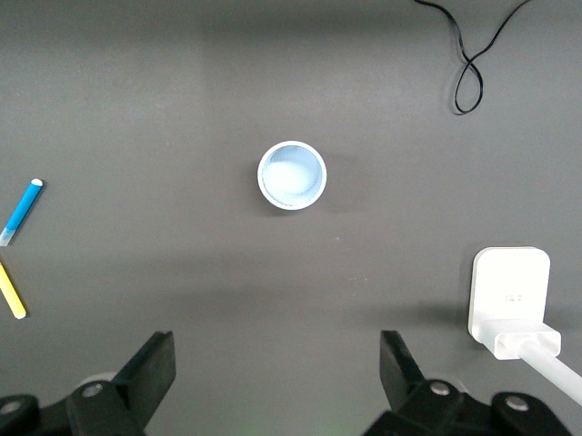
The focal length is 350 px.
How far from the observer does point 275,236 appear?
58.3cm

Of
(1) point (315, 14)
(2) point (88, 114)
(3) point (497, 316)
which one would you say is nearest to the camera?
(1) point (315, 14)

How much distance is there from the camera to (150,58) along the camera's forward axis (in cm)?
53.0

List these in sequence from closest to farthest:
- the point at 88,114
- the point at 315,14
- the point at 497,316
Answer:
the point at 315,14, the point at 88,114, the point at 497,316

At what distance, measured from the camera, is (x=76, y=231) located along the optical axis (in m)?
0.586

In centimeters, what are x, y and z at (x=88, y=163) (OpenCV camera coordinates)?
(-33.1, -8.9, 56.3)

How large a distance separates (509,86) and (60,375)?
0.909 m

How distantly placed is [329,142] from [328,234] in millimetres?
149

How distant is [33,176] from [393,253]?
23.81 inches

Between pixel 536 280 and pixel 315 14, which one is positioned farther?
pixel 536 280

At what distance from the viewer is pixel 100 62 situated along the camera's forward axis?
0.532 meters

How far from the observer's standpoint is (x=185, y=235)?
1.918ft

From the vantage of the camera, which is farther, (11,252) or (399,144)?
(11,252)

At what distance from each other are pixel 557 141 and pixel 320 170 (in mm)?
390

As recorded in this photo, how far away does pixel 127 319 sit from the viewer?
61.7 cm

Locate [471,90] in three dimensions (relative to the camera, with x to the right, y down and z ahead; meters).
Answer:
(0.271, -0.197, 0.532)

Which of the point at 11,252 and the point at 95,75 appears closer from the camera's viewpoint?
the point at 95,75

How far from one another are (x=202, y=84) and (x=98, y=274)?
365 millimetres

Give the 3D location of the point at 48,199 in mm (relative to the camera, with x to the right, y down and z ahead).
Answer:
(-405, -33, 576)

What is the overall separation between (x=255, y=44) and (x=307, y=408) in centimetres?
63.1

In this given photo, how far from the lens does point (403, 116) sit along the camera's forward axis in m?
0.541

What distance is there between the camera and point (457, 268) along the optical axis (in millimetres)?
588

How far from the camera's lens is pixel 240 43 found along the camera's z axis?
523 mm
